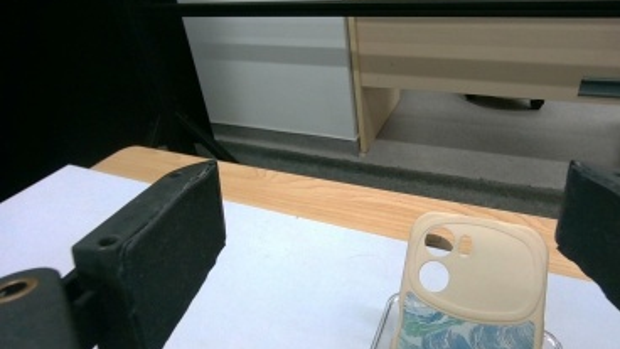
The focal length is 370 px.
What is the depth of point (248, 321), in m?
0.310
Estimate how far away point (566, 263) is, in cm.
33.9
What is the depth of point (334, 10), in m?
1.031
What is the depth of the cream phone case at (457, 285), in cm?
20.7
